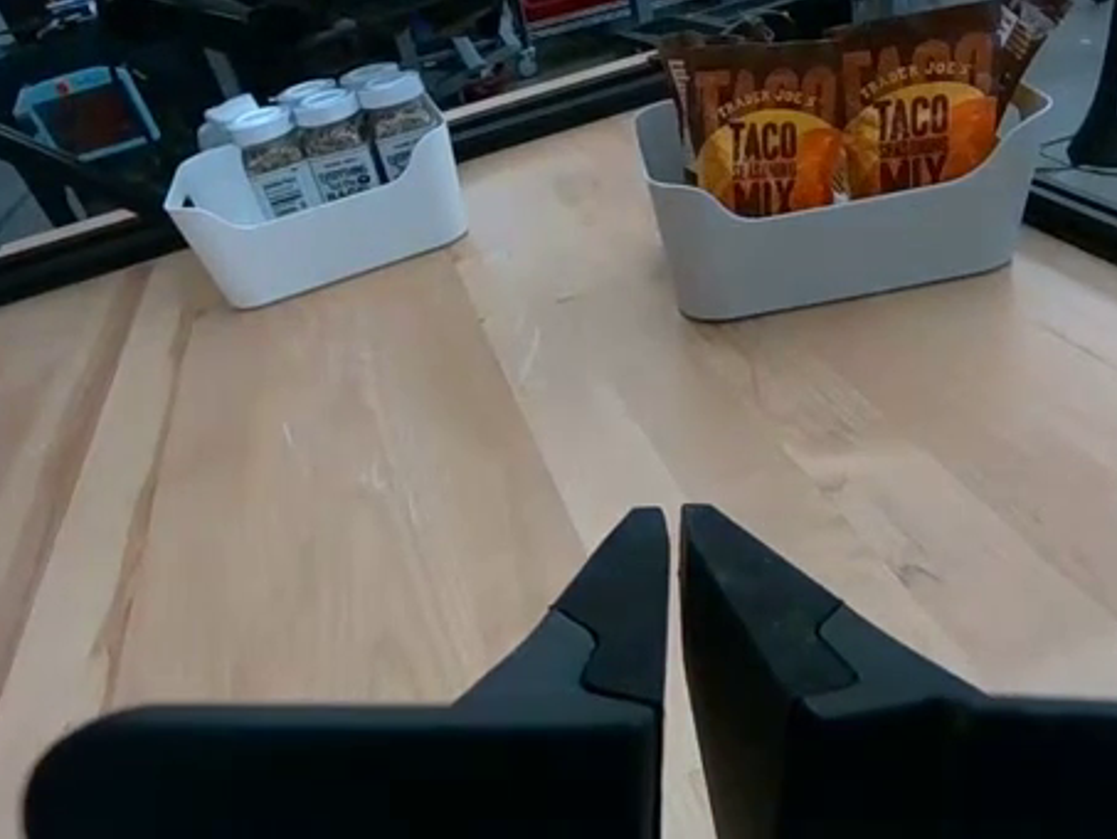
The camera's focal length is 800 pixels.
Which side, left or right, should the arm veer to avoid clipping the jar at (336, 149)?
right
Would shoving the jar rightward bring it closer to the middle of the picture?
yes
